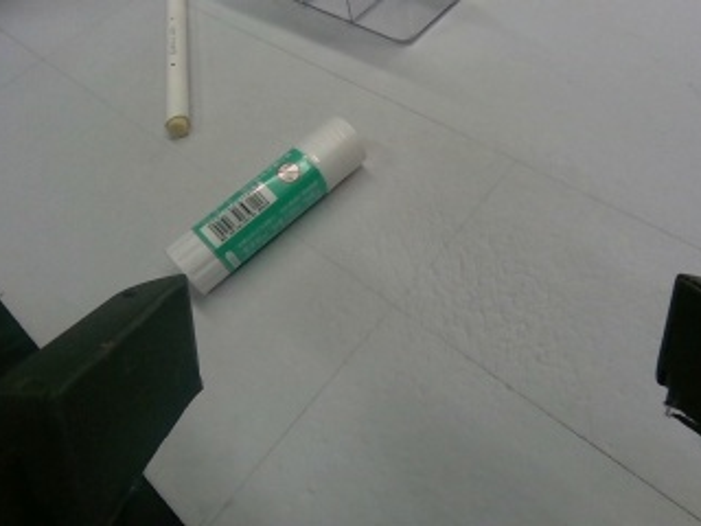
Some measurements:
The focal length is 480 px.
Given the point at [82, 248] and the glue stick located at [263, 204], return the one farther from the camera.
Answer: point at [82, 248]
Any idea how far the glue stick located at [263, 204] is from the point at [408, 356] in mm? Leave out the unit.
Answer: 87
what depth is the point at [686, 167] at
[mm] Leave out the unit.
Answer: 203
